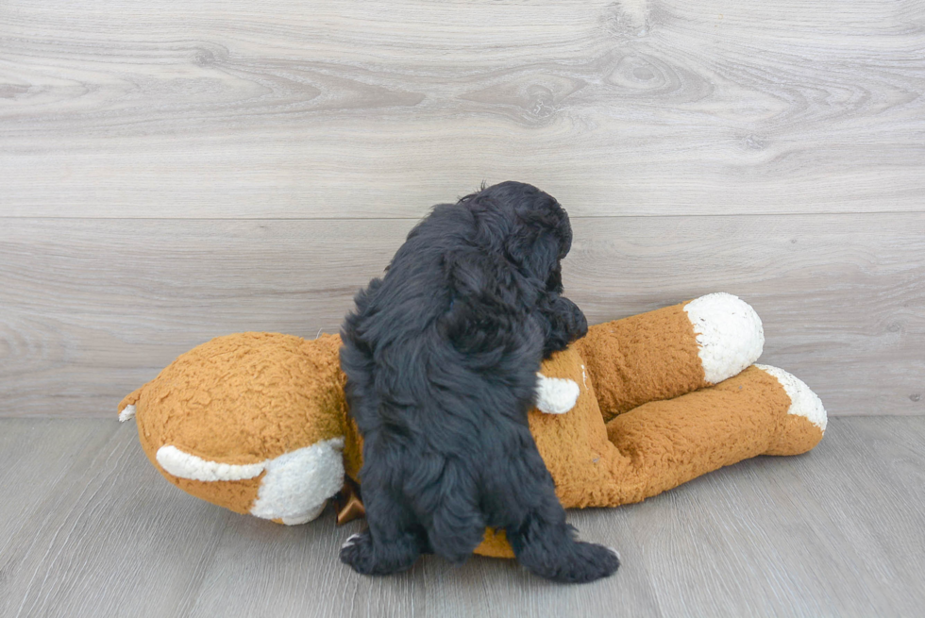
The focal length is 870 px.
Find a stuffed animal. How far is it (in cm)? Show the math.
Position in the image: (577, 421)
Endpoints: (119, 416), (817, 397)
Size in pixels = √((817 - 119)² + (416 - 397)²) = 698 px
True size ≈ 63.3 cm
Depth = focal length × true size / size in pixels = 870 × 63.3 / 698 = 78.9 cm
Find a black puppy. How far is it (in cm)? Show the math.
Position in the image: (462, 389)
Endpoints: (454, 561), (477, 193)
Size in pixels = √((477 - 454)² + (561 - 193)²) = 369 px
True size ≈ 29.2 cm
Depth = focal length × true size / size in pixels = 870 × 29.2 / 369 = 68.8 cm
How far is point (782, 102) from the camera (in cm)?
88.4
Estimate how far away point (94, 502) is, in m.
0.852
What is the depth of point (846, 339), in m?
0.961
